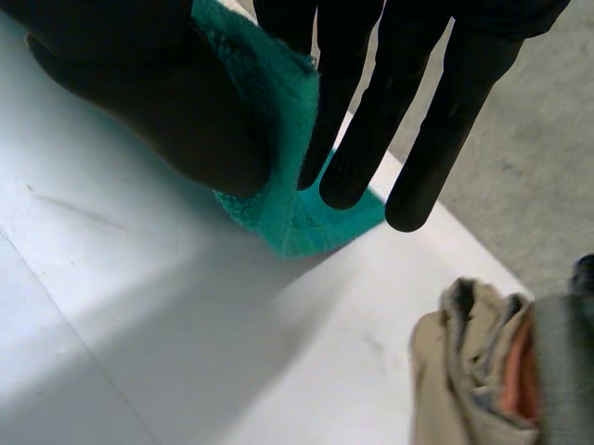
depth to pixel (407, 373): 0.269 meters
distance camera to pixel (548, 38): 0.468 meters
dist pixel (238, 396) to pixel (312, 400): 0.047 meters
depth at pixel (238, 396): 0.185 meters
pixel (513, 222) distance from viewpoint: 0.549 meters
